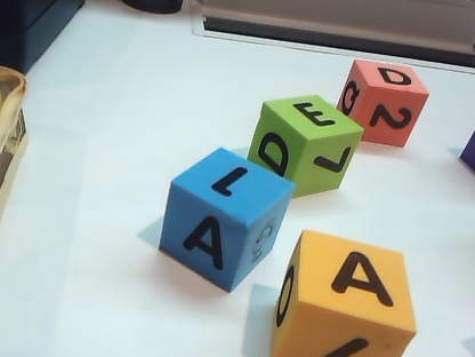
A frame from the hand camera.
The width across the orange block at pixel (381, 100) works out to 0.067 m.
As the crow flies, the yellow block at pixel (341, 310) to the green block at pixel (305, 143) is 0.141 m.
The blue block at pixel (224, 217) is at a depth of 0.262 m.
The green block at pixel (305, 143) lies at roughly 0.333 m from the camera.
